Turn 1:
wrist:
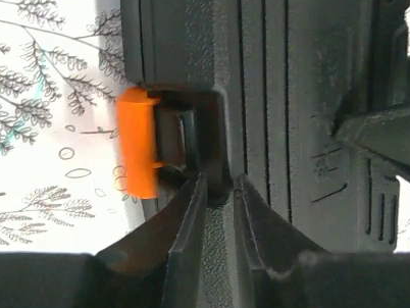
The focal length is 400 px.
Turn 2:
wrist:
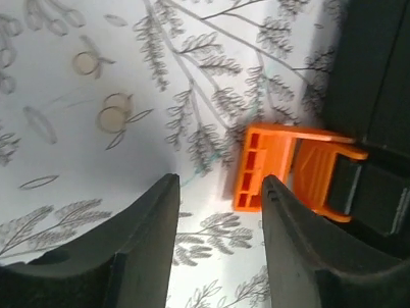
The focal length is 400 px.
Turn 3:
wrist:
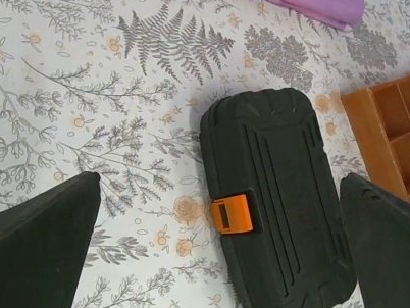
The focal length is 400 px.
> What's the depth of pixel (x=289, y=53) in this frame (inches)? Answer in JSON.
{"result_in": 22.2}
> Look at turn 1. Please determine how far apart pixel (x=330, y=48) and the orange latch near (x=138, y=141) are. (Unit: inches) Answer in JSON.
{"result_in": 3.7}
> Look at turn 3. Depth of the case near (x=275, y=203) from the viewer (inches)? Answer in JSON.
{"result_in": 16.0}
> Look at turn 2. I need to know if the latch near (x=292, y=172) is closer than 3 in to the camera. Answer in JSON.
{"result": false}
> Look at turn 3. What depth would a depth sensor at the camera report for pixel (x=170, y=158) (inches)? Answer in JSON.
{"result_in": 16.8}
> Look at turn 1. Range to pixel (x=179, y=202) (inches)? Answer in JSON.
{"result_in": 4.4}
